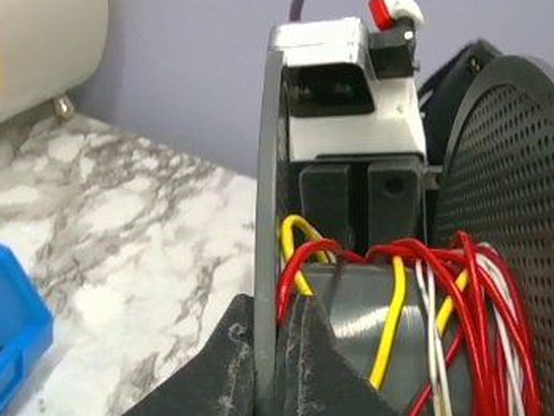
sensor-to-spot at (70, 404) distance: 55 cm.
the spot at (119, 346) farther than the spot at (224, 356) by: 50 cm.
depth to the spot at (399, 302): 17 cm.
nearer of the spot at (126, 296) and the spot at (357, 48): The spot at (357, 48).
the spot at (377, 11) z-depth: 29 cm.
